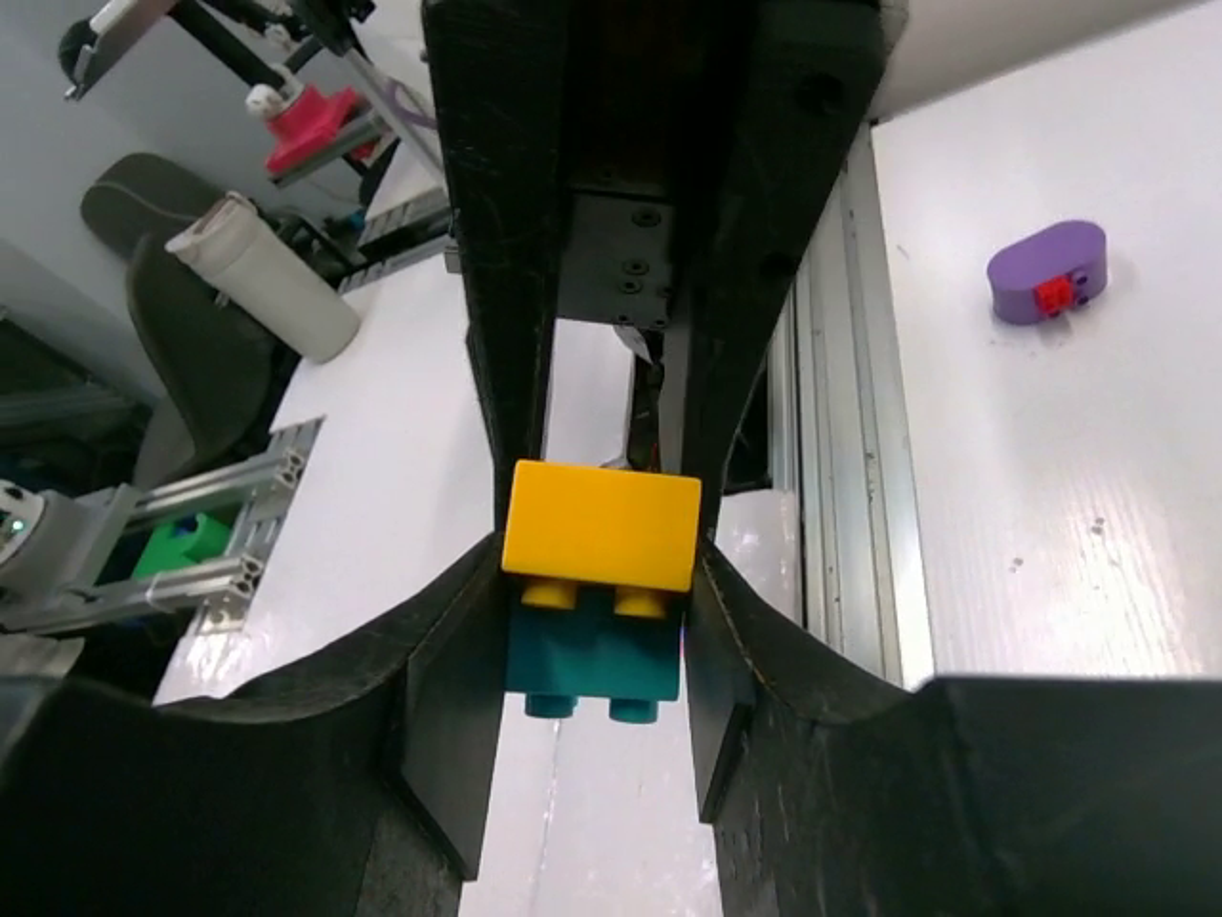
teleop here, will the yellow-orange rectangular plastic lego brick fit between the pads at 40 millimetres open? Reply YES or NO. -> YES
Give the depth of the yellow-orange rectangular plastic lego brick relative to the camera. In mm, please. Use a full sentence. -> In camera coordinates, the yellow-orange rectangular plastic lego brick has a depth of 124 millimetres.
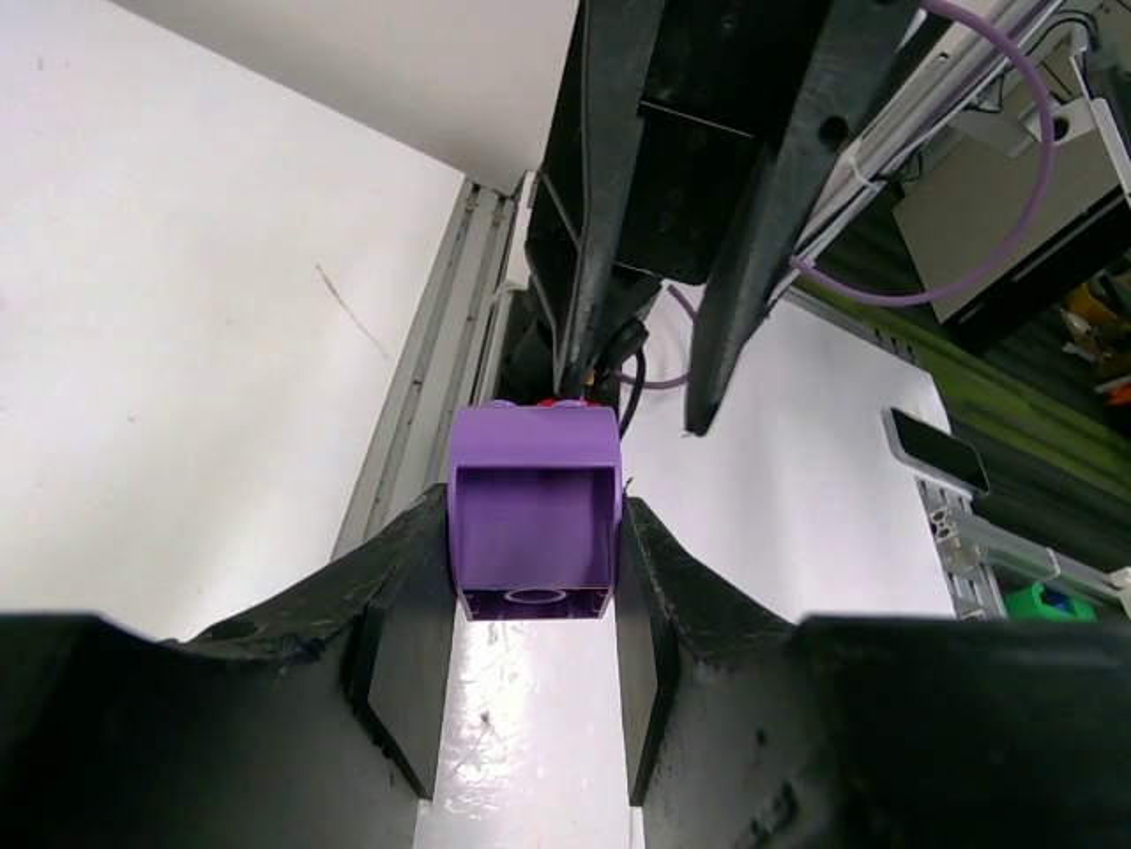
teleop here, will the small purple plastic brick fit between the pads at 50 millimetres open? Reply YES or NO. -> YES
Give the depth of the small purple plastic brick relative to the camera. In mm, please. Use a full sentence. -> In camera coordinates, the small purple plastic brick has a depth of 129 millimetres.
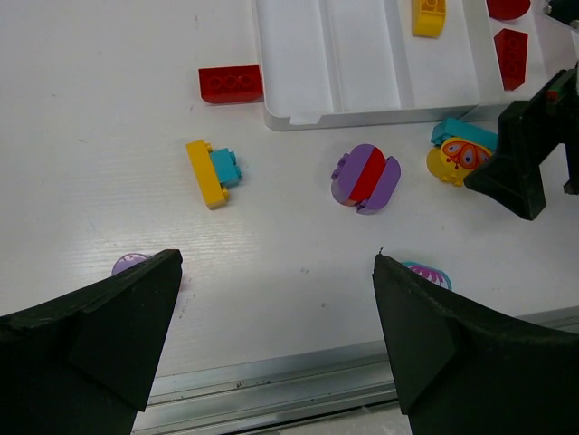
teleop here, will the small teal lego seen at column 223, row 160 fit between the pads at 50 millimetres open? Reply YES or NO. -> YES
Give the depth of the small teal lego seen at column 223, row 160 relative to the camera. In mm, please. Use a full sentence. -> In camera coordinates, the small teal lego seen at column 223, row 160 has a depth of 347 millimetres.
